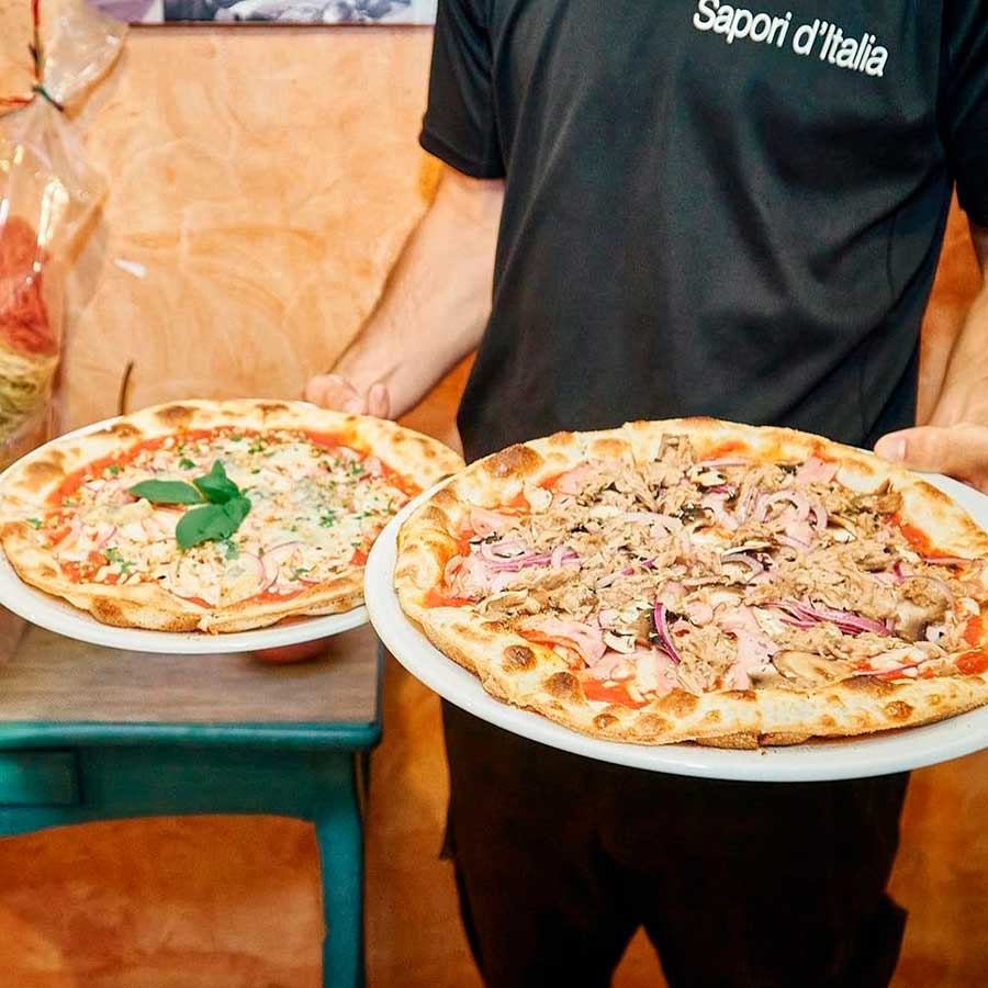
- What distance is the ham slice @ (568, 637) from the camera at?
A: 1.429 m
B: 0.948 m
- B
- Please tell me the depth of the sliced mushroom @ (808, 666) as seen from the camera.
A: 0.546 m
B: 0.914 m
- B
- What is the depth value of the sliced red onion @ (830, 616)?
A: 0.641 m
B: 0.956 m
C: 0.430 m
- B
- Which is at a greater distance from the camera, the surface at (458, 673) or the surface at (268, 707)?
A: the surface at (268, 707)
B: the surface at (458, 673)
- A
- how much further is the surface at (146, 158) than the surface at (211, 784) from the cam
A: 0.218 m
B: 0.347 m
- A
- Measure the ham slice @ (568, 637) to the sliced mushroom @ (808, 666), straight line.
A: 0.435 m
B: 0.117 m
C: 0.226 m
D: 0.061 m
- B
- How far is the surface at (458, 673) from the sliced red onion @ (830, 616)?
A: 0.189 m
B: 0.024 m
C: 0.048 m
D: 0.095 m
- A
